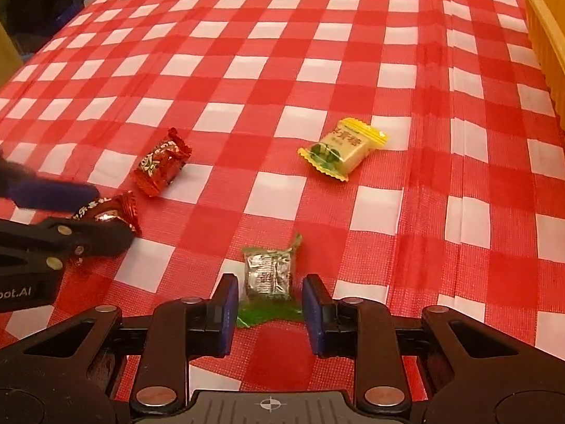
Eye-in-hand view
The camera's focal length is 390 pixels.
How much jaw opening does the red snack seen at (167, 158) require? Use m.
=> 0.021 metres
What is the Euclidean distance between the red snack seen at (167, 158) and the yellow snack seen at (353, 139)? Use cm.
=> 10.6 centimetres
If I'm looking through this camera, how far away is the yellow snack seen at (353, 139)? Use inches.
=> 8.3 inches
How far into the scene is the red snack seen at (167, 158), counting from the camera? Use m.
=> 0.222 metres
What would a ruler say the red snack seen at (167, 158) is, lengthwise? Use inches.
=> 1.5 inches
